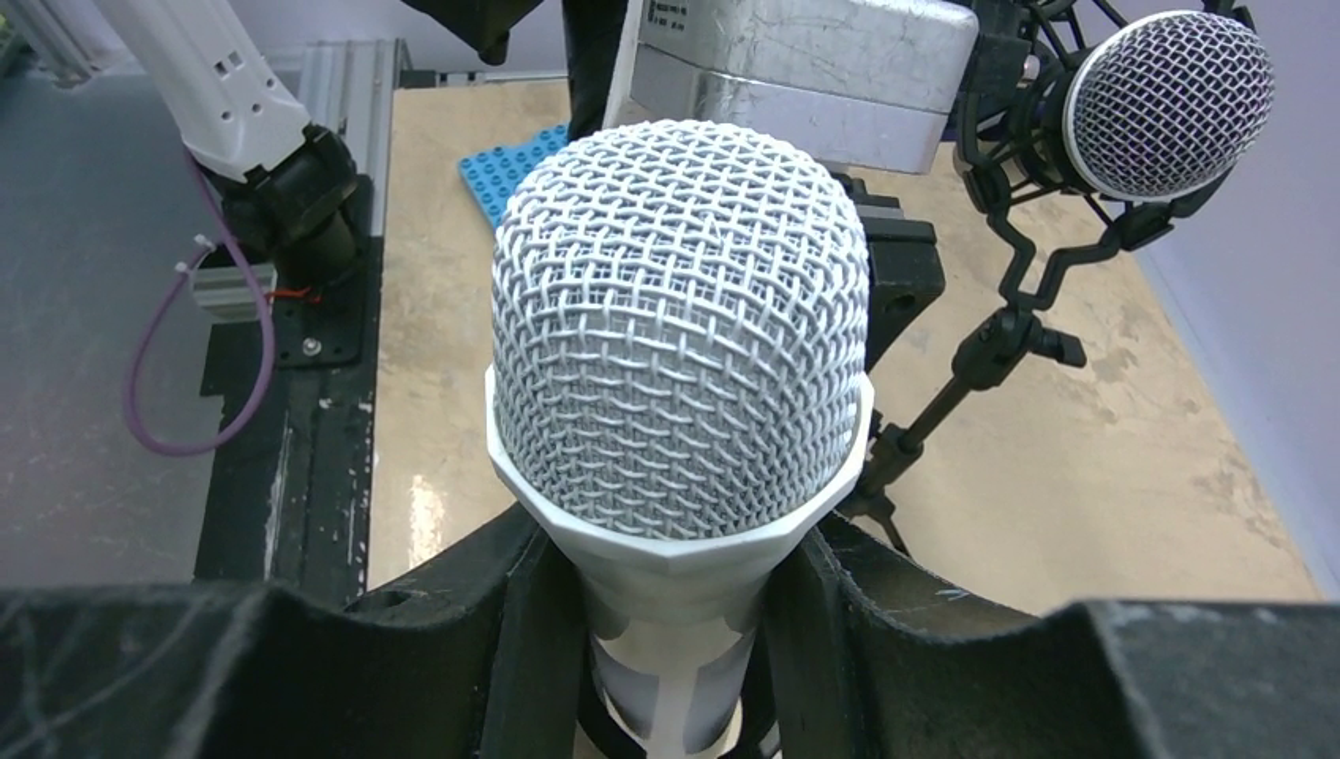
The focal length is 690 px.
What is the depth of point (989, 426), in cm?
56.5
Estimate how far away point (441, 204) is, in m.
0.63
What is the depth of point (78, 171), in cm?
61.0
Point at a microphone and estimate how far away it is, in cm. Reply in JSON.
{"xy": [681, 396], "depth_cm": 6.6}
